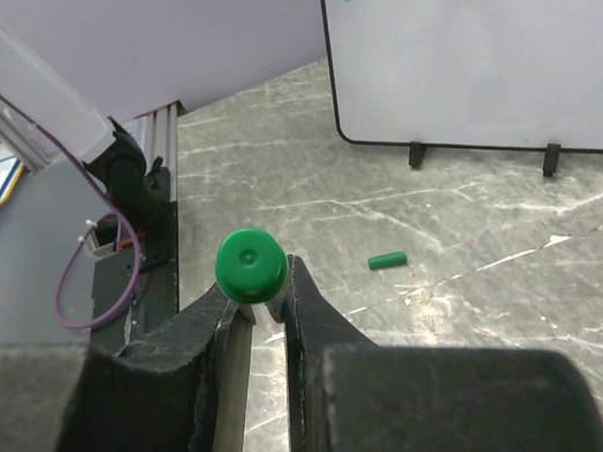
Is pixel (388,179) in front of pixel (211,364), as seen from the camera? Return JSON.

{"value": false}

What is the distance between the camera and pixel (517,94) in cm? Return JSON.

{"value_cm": 50.6}

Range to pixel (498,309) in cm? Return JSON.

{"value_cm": 43.4}

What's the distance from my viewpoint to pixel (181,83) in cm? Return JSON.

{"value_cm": 83.7}

